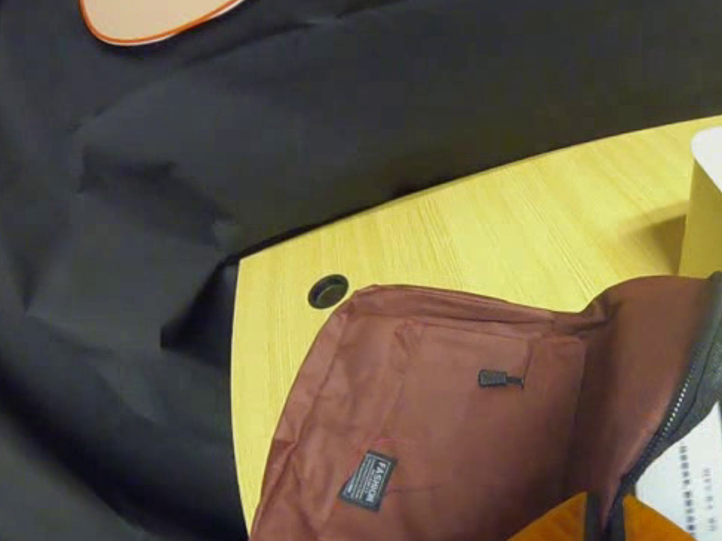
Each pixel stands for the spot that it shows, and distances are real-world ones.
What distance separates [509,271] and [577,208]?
0.14m

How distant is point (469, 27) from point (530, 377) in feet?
1.29

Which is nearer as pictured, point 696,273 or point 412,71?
point 696,273

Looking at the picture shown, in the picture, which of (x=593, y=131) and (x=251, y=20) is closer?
(x=251, y=20)

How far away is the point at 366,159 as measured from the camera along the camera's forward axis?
1.933 ft

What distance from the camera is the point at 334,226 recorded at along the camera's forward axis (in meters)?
0.70

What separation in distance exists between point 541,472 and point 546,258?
0.31 metres

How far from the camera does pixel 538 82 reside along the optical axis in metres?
0.49

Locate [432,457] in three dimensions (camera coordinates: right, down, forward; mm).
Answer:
(41, 148, 311)

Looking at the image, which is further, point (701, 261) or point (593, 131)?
point (593, 131)

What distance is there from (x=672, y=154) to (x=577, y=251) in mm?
258

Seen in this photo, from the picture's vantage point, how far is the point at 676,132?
586 mm

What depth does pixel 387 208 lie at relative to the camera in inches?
26.86

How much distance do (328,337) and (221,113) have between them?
315 mm

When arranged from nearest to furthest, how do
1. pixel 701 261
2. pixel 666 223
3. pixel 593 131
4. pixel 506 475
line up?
pixel 506 475 → pixel 701 261 → pixel 666 223 → pixel 593 131

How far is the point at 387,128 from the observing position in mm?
549

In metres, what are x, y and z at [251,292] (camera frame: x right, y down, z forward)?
(-0.162, 0.031, 0.676)

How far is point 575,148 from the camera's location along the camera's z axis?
635 millimetres

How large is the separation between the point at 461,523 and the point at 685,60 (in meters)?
0.62

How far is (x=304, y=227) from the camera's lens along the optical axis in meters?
0.68

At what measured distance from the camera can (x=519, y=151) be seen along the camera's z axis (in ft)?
1.95

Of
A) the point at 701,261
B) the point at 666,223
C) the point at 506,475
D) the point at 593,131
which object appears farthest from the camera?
the point at 593,131

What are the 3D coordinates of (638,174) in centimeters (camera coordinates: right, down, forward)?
(36.0, -16.0, 55.2)
